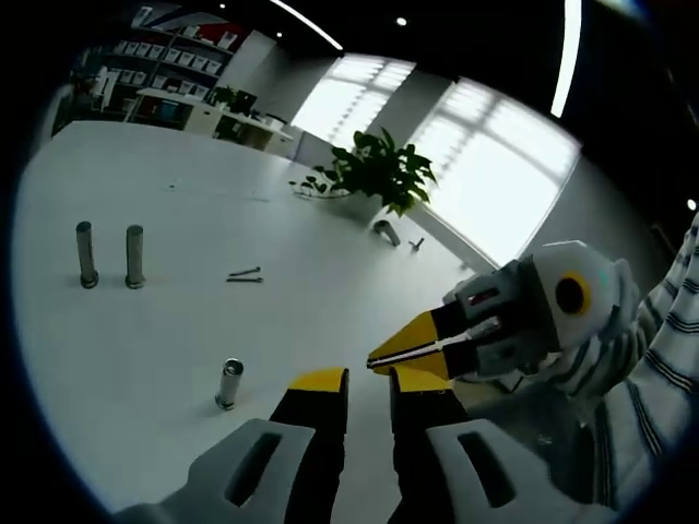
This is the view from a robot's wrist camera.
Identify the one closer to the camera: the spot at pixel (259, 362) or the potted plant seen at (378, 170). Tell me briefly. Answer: The spot at pixel (259, 362).
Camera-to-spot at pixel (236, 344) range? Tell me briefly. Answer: The camera is 19.8 cm from the spot at pixel (236, 344).
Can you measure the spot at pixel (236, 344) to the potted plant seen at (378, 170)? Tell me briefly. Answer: Approximately 75.0 cm.
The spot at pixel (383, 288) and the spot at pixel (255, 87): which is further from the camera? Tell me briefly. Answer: The spot at pixel (255, 87) lies farther out.
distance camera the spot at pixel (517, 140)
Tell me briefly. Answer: Depth: 184.1 cm.
